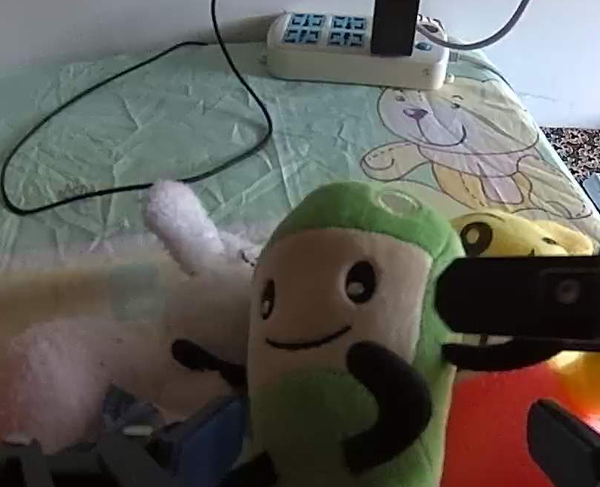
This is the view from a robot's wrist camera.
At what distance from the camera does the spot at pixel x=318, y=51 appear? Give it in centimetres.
47.0 cm
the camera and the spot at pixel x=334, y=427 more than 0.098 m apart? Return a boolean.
true
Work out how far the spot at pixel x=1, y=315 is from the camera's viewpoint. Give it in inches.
11.7 in
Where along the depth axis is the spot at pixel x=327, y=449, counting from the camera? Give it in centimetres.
14.8 cm
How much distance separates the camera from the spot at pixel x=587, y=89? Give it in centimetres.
64.2 cm
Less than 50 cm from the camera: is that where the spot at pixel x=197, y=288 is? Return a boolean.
true
